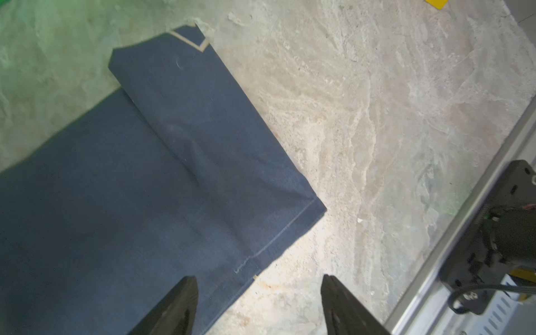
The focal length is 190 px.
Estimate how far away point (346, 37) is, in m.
0.226
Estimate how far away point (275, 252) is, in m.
0.200
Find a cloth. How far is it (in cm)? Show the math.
Position in the image: (166, 190)
Edge pixels: (56, 134), (227, 307)
Size in the image = √((227 - 56)² + (307 - 134)²) = 243 px
Physical size ≈ 22.2 cm
Depth = focal length · physical size / size in the image = 190 · 22.2 / 243 = 17.4 cm
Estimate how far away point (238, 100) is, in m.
0.200
